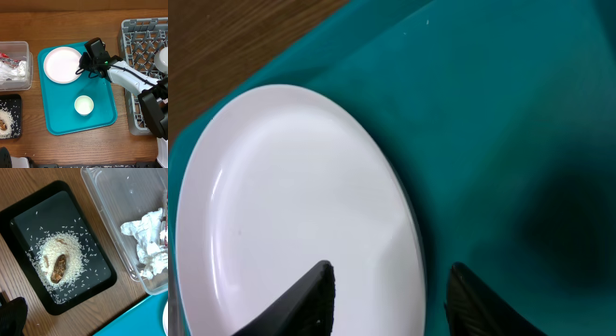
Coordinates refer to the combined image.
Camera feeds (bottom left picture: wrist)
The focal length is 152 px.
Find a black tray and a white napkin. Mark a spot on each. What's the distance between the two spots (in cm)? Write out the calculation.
Black tray: pixel (36, 217), depth ~ 36.9 cm
White napkin: pixel (148, 242), depth ~ 33.7 cm
Offset in the image plane ~ 27.1 cm
Depth offset = 36.9 - 33.7 = 3.2 cm
Total distance = sqrt(offset in the image plane**2 + depth offset**2) = sqrt(27.1**2 + 3.2**2) = 27.3 cm
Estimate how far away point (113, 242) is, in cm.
38.4
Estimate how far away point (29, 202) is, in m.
0.354
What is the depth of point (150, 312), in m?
0.399
